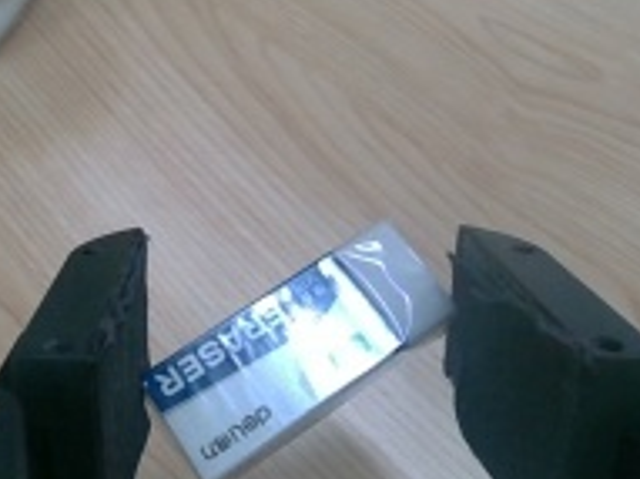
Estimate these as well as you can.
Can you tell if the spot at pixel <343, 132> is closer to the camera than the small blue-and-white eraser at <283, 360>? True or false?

false

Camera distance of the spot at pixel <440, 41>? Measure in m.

~0.209 m

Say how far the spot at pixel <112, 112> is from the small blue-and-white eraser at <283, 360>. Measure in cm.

~12.9 cm

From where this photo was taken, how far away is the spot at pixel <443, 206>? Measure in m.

~0.183 m

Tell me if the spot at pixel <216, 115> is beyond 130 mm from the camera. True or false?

true

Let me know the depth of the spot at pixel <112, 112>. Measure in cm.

~19.3 cm

